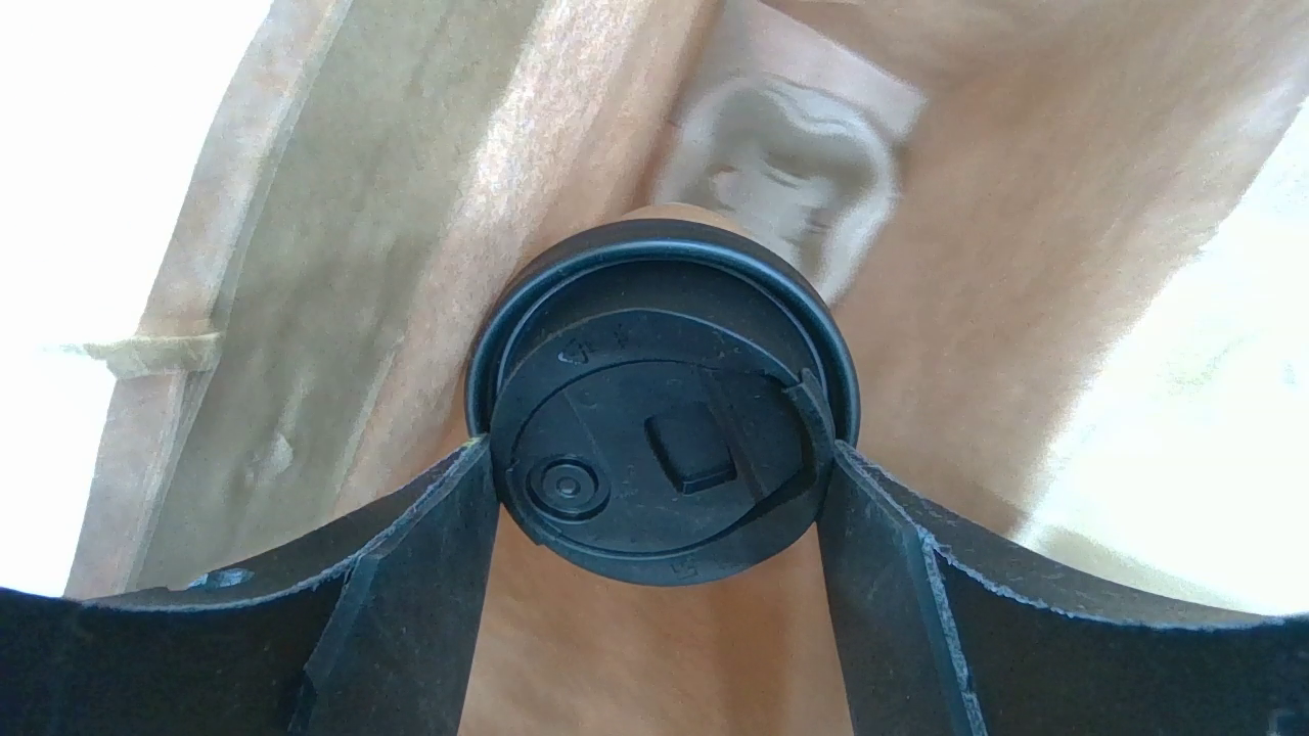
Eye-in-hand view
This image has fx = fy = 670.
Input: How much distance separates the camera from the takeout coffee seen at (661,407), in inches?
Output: About 5.0 inches from the camera.
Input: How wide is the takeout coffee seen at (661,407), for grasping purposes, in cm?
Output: Approximately 7.5 centimetres.
